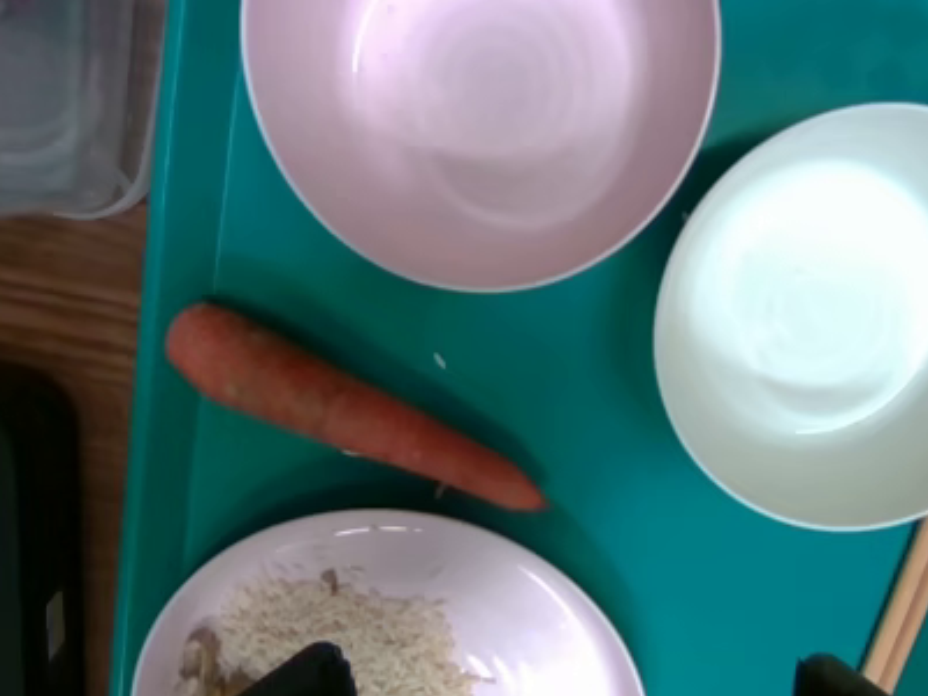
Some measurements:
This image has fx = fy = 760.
The pinkish bowl seen at (483, 124) is out of line with the gripper, and to fix that it must be moved in the image to the right.
compared to the pinkish bowl seen at (483, 124), the orange carrot is more to the left in this shot.
Looking at the image, the pinkish bowl seen at (483, 124) is positioned relative to the orange carrot in this vertical direction: up.
Left/right direction to push the white bowl seen at (868, 309) to the pinkish bowl seen at (483, 124): left.
The teal tray seen at (736, 592) is offset from the white bowl seen at (868, 309), in the camera's directions, by 37 mm left, 102 mm down and 33 mm forward.
